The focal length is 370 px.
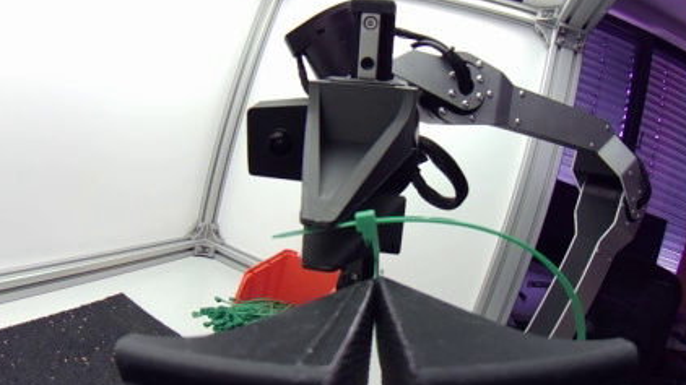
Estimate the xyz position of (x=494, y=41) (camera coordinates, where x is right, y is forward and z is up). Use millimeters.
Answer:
(337, 730, 342)

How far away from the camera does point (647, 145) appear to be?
1.94 metres

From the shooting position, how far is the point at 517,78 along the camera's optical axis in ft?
2.36

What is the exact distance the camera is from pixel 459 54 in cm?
24.6

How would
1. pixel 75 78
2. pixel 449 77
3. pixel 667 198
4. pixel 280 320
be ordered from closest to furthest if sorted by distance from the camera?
pixel 280 320
pixel 449 77
pixel 75 78
pixel 667 198

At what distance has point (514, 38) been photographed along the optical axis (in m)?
0.72

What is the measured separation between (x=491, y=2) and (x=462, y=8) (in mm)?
74

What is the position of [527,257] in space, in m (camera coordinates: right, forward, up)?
(0.375, 0.680, -0.135)

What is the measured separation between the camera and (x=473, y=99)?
250 millimetres

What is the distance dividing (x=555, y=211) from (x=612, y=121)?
1.19 meters

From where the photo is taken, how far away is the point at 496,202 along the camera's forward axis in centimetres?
74.3

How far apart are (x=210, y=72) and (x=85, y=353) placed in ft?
2.17

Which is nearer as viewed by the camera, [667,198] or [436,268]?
[436,268]

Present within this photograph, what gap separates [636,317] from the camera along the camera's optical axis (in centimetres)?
94.3

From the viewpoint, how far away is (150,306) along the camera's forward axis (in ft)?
1.91

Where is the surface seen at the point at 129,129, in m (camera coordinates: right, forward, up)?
(-0.425, 0.635, 0.122)

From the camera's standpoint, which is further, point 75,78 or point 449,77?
point 75,78

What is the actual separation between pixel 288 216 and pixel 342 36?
679mm

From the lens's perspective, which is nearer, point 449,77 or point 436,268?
point 449,77

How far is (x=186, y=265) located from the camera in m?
0.81

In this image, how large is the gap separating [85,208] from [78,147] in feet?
0.40

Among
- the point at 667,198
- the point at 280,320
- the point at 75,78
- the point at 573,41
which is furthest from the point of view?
the point at 667,198

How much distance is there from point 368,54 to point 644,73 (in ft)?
9.16
